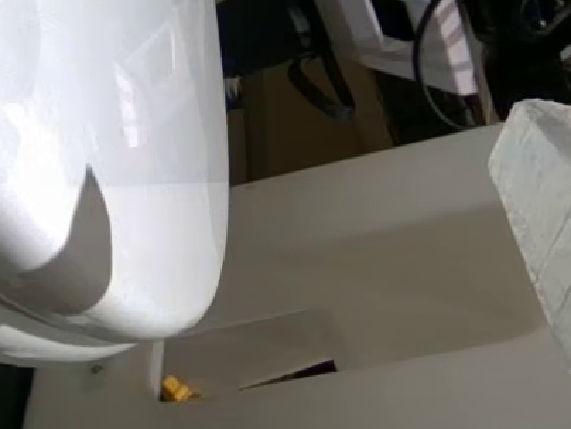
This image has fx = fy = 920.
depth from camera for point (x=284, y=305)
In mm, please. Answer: 396
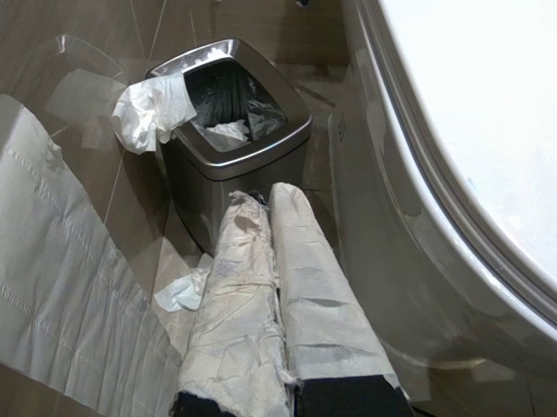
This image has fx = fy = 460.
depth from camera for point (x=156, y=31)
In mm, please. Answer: 760
